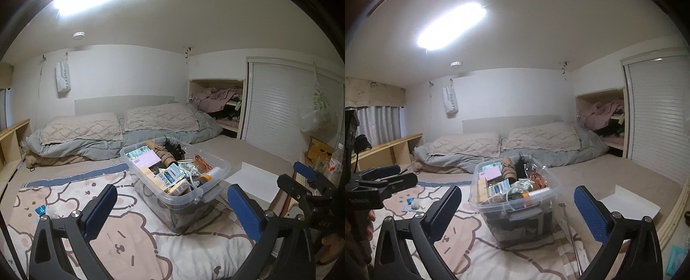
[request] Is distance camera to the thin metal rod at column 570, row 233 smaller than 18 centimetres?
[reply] nope
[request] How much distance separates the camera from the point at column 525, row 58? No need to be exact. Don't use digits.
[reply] one hundred eleven centimetres
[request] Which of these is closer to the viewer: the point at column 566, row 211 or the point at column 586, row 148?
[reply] the point at column 566, row 211
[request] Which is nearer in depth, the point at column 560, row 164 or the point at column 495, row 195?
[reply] the point at column 495, row 195
